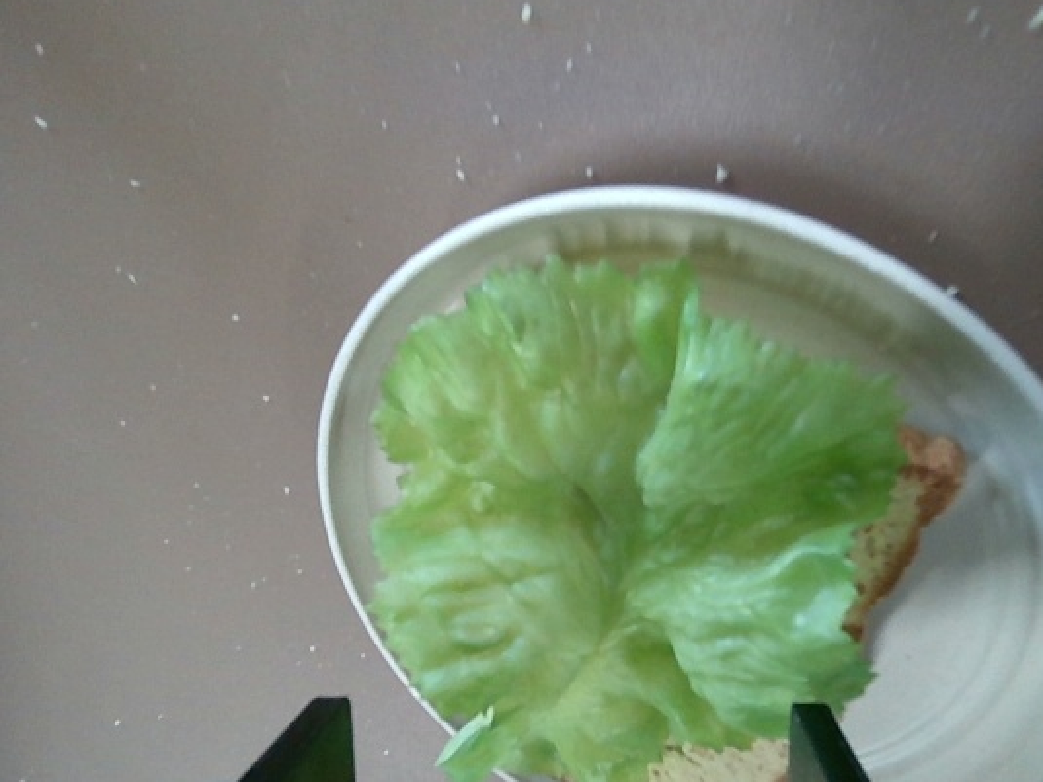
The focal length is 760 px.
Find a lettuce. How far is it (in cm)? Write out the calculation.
Position in the image: (638, 486)
Opposite edges: (375, 523), (851, 538)
Size in the image = sqrt((851 - 375)^2 + (538 - 523)^2) = 476 px
Real size ≈ 9.0 cm
Depth = focal length * real size / size in the image = 760 * 9.0 / 476 = 14.4 cm
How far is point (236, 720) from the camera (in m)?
0.349
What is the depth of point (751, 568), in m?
0.137
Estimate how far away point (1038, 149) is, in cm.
13.8
